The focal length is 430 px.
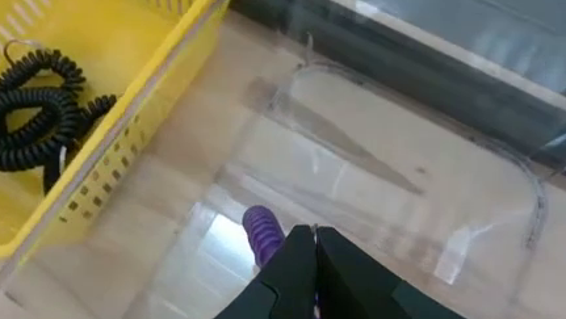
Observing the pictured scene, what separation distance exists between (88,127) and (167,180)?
4.4cm

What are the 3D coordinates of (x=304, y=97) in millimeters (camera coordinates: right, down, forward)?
(11, -32, 222)

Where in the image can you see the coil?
(264, 230)

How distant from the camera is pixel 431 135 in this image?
217mm

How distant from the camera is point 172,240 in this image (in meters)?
0.192

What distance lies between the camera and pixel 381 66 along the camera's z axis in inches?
8.74

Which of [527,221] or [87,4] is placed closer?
[527,221]

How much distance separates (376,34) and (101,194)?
0.156 metres

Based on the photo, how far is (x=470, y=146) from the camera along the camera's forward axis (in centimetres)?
21.5

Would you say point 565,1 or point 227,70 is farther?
point 227,70

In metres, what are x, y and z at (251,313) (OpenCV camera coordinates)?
(-0.005, 0.023, 0.062)

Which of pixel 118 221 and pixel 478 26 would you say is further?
pixel 478 26

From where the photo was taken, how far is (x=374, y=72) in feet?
0.739

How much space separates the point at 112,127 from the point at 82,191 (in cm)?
3.3

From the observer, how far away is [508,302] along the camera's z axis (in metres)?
0.188

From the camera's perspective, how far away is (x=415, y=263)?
0.632 feet

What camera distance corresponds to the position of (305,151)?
0.211 m

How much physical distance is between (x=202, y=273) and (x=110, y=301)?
0.134ft
